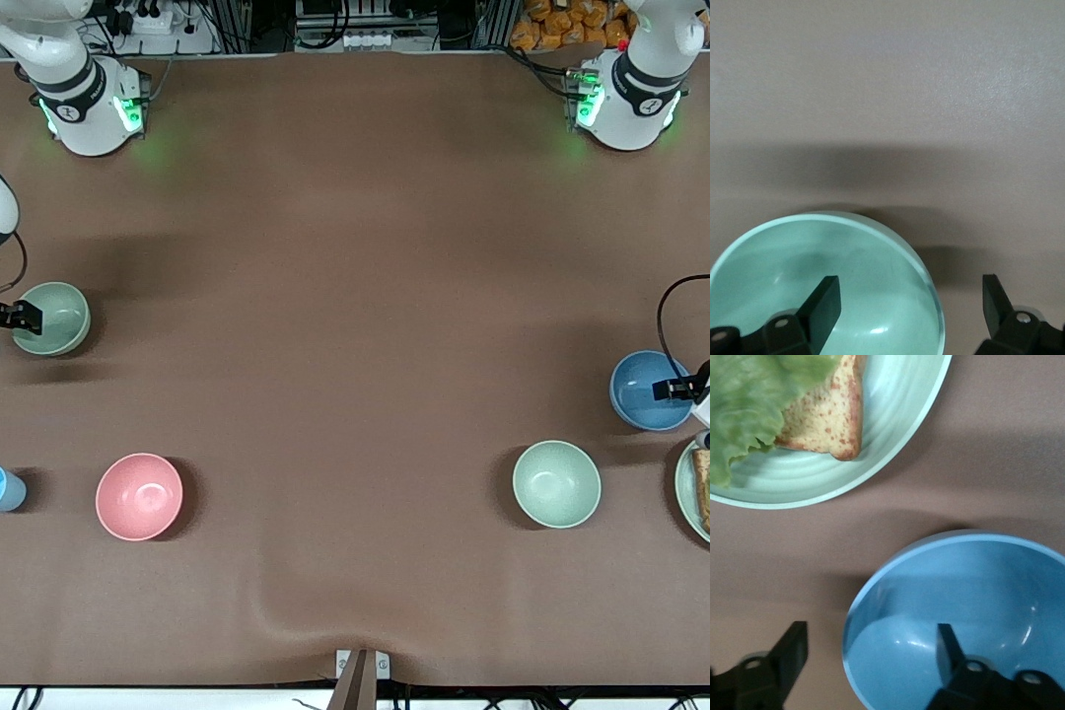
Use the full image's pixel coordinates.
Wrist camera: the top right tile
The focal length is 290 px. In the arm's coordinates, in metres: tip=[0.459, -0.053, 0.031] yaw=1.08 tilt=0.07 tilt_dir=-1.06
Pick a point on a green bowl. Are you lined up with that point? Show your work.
Green bowl: at (767, 274)
Going straight down, the gripper lands at: (915, 264)
Error right in the picture ~ -0.097 m
Error up in the picture ~ -0.007 m
Picture right, in the arm's axes = (cos(yaw), sin(yaw)) = (cos(1.08), sin(1.08)) = (0.471, 0.882)
Picture up, in the arm's axes = (-sin(yaw), cos(yaw)) = (-0.882, 0.471)
Move = error right * picture right + error up * picture up = -0.097 * (0.471, 0.882) + (-0.007) * (-0.882, 0.471) = (-0.040, -0.089) m
New position = tip + move = (0.459, -0.053) + (-0.040, -0.089) = (0.419, -0.142) m
Length of the move = sqrt((-0.040)**2 + (-0.089)**2) = 0.098 m
Lined up (within 0.02 m)? 0.098 >= 0.02, so no
